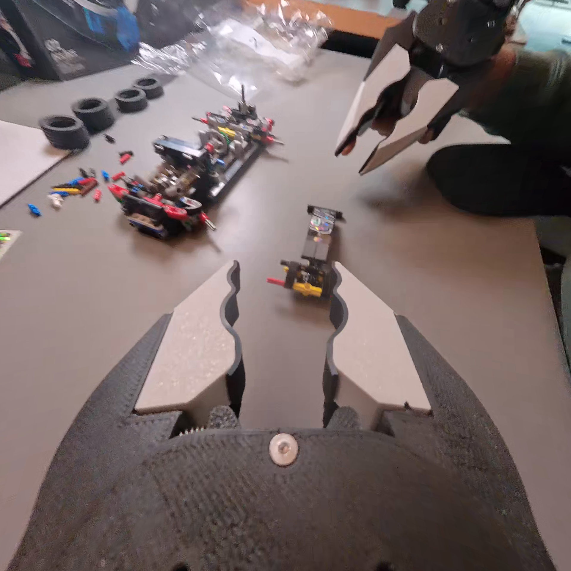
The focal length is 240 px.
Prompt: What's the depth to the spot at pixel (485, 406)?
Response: ~18.1 cm.

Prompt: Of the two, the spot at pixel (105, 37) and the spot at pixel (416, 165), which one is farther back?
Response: The spot at pixel (105, 37).

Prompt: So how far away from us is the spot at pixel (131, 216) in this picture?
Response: ~22.9 cm.

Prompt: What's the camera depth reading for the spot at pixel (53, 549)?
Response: ~4.1 cm.

